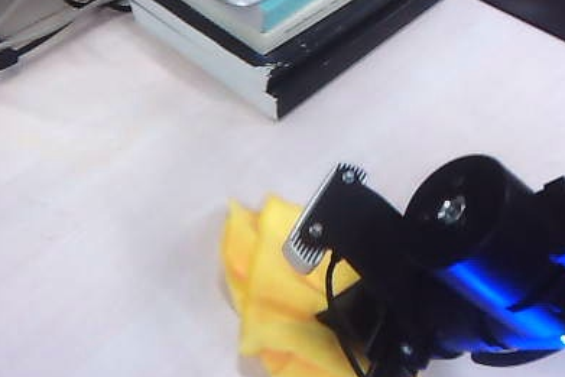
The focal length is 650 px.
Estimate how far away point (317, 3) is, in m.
0.634
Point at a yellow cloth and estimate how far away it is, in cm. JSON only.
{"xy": [279, 301], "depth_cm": 47.4}
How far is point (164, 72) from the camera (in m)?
0.659
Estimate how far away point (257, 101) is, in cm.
62.4
